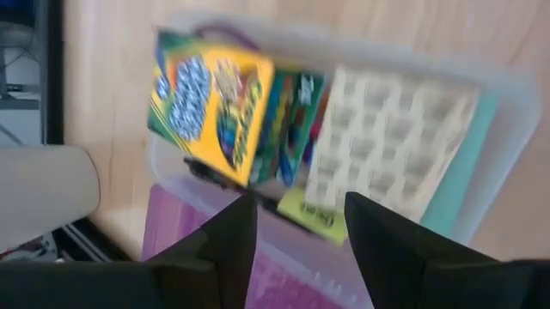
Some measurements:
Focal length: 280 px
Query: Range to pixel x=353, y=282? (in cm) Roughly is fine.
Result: Somewhere near 15 cm.
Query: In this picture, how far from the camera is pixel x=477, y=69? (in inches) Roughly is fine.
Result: Roughly 5 in from the viewpoint.
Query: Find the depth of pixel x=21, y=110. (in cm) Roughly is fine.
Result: Looks like 239 cm.
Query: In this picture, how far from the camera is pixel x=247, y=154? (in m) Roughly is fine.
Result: 0.16 m or so.
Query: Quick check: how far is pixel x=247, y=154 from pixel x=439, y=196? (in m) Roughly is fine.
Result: 0.10 m or so.
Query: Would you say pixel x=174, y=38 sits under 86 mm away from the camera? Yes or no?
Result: No.
